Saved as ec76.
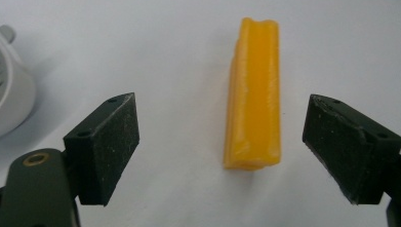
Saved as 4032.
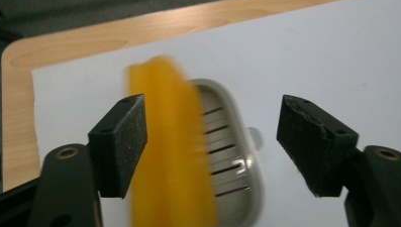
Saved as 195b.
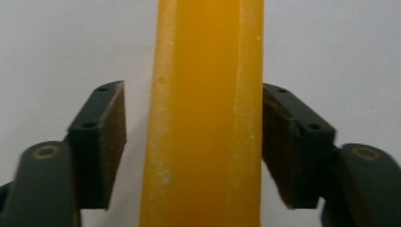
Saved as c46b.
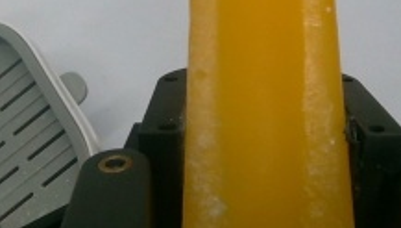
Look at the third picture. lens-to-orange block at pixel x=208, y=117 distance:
8 centimeters
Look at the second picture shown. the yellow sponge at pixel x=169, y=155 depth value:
14 centimeters
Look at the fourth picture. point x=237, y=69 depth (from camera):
8 centimeters
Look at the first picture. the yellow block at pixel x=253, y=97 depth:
14 centimeters
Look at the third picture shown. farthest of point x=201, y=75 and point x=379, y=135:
point x=379, y=135
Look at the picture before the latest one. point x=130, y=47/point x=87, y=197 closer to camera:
point x=87, y=197
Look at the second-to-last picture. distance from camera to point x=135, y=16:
15 centimeters
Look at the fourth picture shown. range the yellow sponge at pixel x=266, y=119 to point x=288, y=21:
2 centimeters
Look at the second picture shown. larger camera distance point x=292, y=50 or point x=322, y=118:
point x=292, y=50
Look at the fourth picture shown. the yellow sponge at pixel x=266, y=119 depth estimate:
8 centimeters
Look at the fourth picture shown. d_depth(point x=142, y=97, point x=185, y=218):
18 centimeters
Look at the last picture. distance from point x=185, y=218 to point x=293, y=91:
3 centimeters
